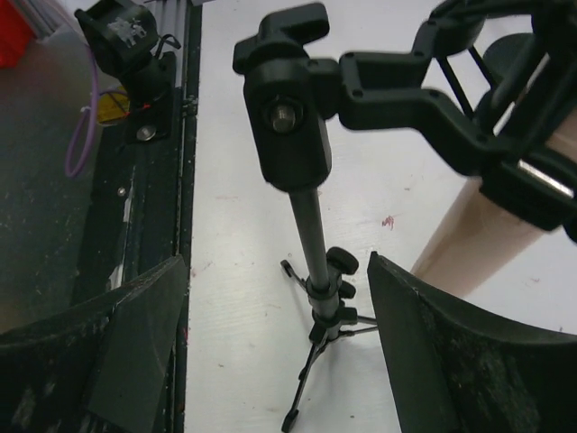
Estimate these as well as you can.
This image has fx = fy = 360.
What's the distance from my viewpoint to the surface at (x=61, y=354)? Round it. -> 7 cm
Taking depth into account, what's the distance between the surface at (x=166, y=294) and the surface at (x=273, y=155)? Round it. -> 7 cm
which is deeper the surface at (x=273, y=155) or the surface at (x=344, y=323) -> The surface at (x=344, y=323)
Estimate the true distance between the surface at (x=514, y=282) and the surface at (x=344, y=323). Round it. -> 20 cm
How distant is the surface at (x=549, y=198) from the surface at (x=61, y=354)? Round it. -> 10 cm
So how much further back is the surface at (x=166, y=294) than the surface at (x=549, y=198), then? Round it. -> 5 cm
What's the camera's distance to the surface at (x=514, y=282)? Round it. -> 35 cm
